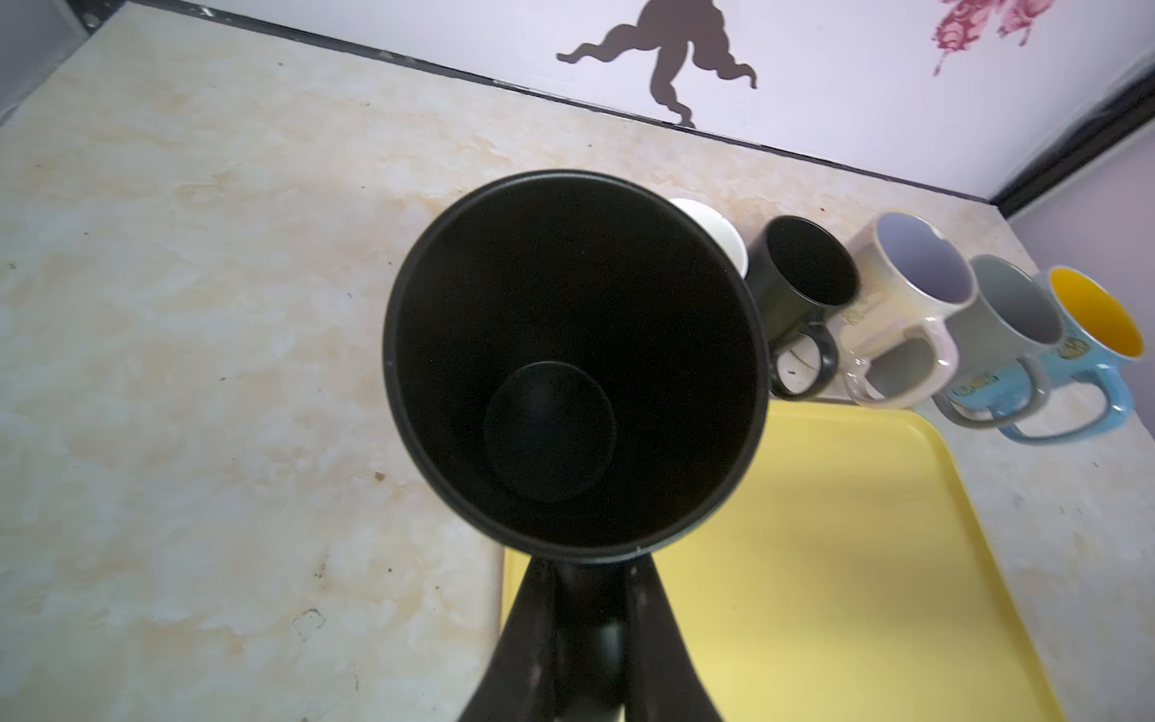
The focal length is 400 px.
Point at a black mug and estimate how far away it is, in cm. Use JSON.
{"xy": [803, 274], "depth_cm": 34.1}
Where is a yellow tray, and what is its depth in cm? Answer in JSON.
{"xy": [844, 610], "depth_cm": 28.0}
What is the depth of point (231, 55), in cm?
38.3
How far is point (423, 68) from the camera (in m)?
0.46
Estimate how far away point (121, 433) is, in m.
0.23
